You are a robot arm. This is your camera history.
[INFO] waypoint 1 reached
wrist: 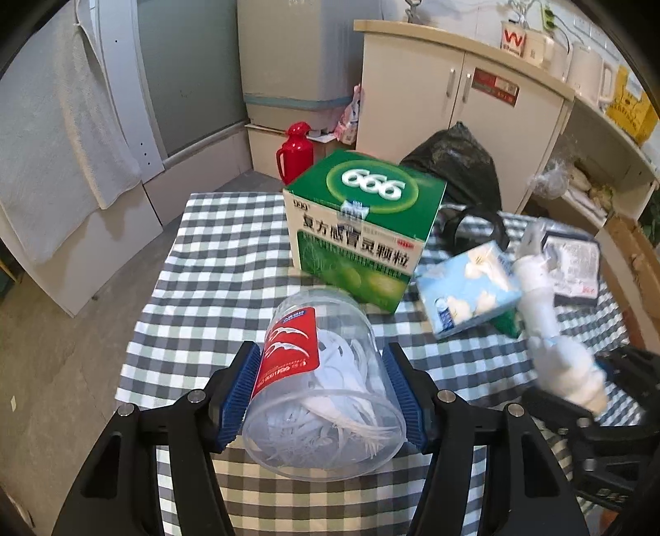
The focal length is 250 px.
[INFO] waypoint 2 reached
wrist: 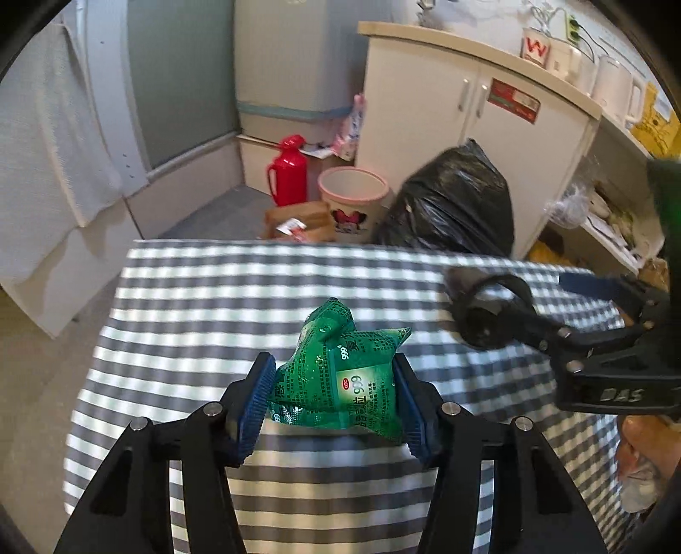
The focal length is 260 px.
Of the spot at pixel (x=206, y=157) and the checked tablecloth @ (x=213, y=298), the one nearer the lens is the checked tablecloth @ (x=213, y=298).
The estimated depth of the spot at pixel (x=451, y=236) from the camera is 654 mm.
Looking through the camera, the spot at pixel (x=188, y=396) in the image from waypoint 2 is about 137 mm away.
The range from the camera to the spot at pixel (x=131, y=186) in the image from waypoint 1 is 723 mm.
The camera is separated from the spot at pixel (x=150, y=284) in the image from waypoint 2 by 179 mm.
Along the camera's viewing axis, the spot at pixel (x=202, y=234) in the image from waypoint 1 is 231 mm out.
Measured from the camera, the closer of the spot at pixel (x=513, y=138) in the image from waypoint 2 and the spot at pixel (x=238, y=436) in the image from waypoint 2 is the spot at pixel (x=238, y=436) in the image from waypoint 2.
